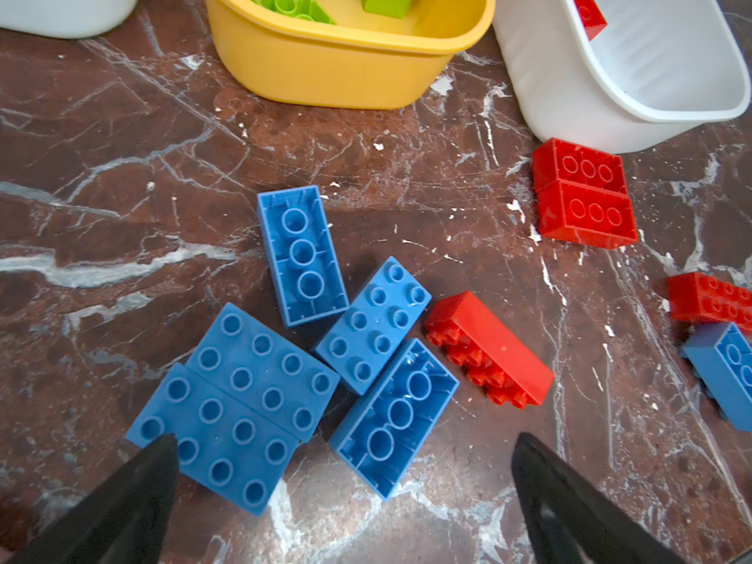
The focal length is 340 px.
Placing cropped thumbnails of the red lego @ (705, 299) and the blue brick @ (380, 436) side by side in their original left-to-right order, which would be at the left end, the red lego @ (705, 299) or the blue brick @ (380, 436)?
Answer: the blue brick
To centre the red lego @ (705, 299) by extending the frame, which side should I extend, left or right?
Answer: right
